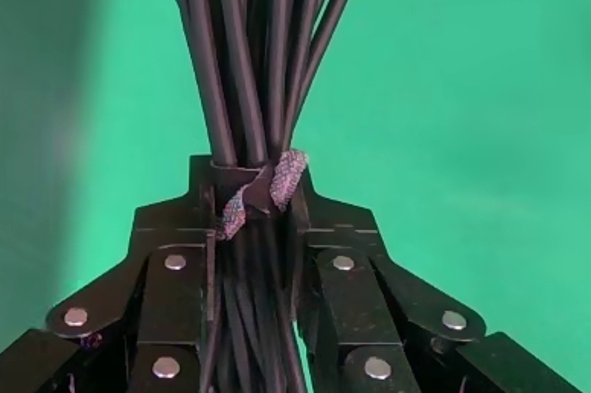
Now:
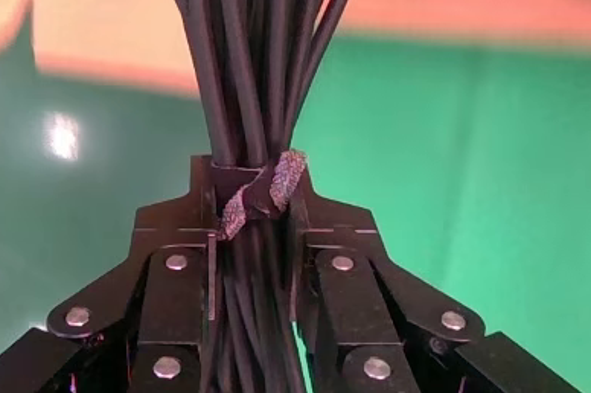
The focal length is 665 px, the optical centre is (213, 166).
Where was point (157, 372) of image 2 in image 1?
on the gripper
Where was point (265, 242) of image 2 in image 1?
moved
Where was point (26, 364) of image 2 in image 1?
on the gripper
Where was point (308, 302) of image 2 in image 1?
on the gripper
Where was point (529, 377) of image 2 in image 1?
on the gripper
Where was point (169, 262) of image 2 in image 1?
on the gripper
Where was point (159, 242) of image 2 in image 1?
on the gripper
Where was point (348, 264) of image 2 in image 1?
on the gripper
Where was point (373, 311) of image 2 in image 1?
on the gripper
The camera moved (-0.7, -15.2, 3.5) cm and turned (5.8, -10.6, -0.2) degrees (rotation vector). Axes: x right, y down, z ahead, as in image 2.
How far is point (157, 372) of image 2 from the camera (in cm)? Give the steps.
In image 1: it moves with the camera, so can't triangulate
Estimated depth ≈ 9.4 cm
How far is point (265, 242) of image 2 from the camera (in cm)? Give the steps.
In image 1: it moved, so can't triangulate
Estimated depth ≈ 15.1 cm
